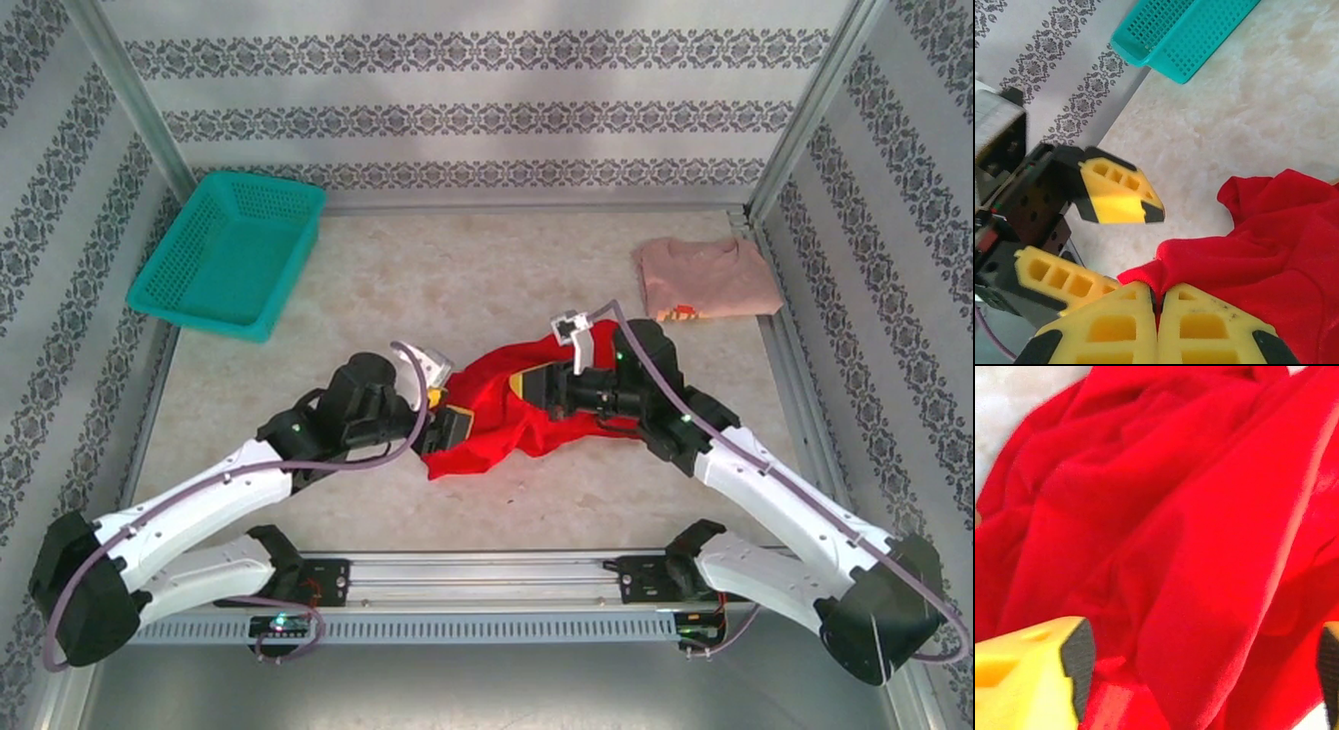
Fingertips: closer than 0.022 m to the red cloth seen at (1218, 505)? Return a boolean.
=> false
